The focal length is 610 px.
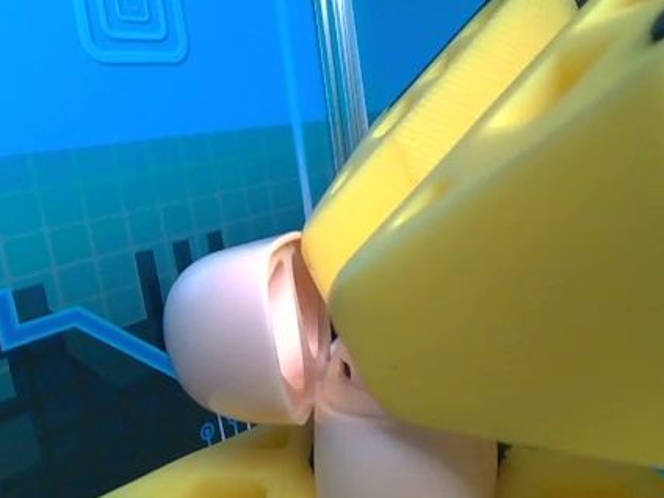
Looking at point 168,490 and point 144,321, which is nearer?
point 168,490

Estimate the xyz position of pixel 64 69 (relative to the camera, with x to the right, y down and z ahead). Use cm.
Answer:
(-23.5, -16.0, 55.9)

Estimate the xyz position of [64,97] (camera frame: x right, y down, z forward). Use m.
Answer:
(-0.235, -0.135, 0.561)

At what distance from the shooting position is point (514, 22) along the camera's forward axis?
0.299 ft

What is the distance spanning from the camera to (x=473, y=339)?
0.154 feet

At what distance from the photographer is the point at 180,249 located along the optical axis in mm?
654

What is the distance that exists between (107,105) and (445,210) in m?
0.60

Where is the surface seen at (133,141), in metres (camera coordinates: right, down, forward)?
(-0.191, -0.105, 0.611)

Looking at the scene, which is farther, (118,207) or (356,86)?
(356,86)

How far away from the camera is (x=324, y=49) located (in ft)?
2.58

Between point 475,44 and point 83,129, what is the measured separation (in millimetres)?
547

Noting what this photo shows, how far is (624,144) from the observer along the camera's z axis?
3.4 centimetres

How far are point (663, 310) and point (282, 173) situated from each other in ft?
2.40

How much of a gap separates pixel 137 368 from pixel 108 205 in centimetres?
16.1

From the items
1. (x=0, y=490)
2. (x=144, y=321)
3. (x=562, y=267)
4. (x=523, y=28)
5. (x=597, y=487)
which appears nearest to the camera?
(x=562, y=267)

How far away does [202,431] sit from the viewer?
2.232 ft

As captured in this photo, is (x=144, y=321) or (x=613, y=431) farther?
(x=144, y=321)

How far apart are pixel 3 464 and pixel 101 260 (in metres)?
0.18

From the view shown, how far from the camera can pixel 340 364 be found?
72 mm

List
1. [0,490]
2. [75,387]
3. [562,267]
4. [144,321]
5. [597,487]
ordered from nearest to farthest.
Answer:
[562,267] → [597,487] → [0,490] → [75,387] → [144,321]

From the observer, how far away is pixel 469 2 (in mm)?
678

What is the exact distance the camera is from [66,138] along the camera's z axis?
56.3 cm

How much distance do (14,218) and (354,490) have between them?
542 millimetres
